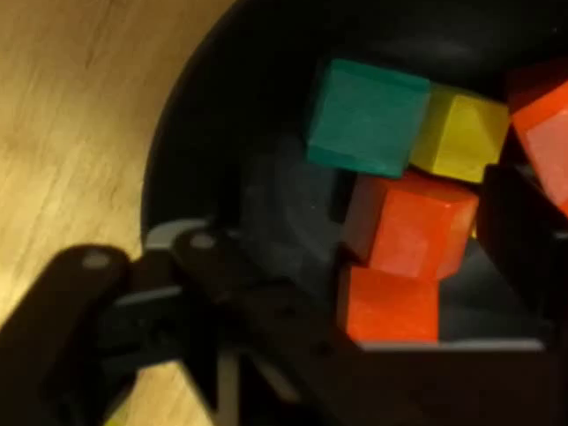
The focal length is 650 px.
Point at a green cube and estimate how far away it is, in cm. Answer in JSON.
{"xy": [369, 110], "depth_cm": 19.6}
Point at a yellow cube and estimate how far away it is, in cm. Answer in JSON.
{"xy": [462, 132], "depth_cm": 19.9}
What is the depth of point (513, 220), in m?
0.15
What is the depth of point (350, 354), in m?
0.09
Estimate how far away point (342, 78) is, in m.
0.19
